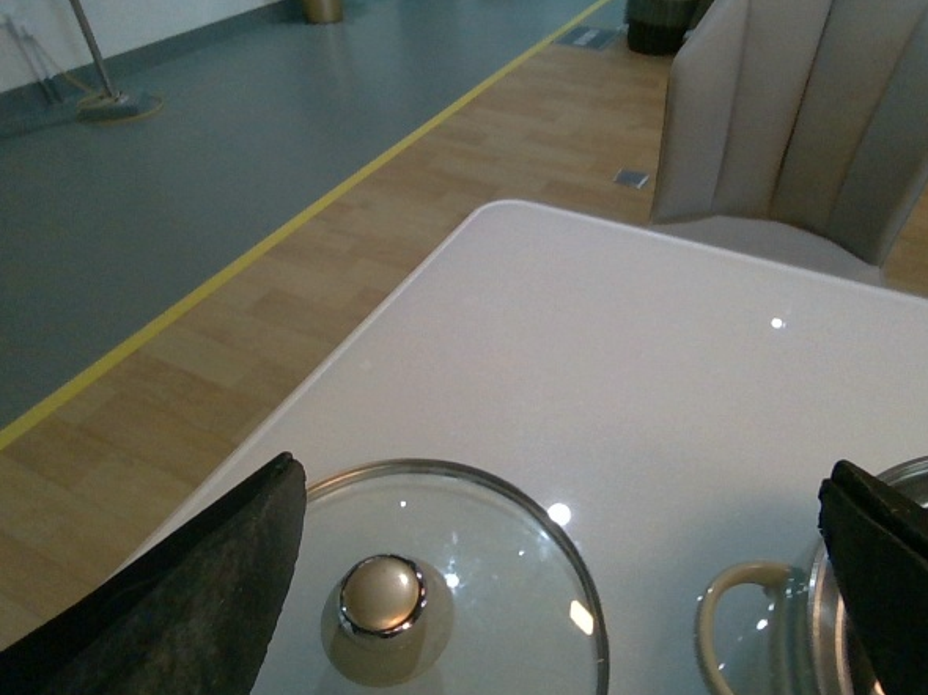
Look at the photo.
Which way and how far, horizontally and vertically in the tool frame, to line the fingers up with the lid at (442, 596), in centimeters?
3.9 centimeters to the left and 20.5 centimeters down
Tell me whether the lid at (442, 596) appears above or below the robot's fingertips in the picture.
below
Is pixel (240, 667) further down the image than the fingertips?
yes
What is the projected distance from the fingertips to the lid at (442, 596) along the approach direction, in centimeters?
13.8 centimeters
